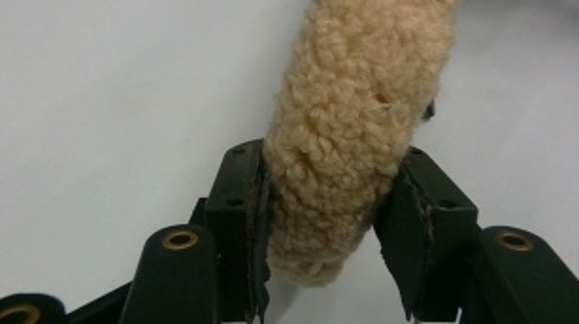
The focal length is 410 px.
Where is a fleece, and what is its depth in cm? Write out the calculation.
Pixel: (357, 125)
Endpoints: (283, 76), (419, 122)
Apparent span = sqrt((419 - 283)^2 + (122 - 76)^2) = 144 px
Physical span: about 3.2 cm
Distance from the camera = focal length * physical span / apparent span = 410 * 3.2 / 144 = 9.1 cm
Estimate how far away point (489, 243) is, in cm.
7.1
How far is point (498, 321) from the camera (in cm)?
6.2
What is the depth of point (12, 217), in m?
0.19
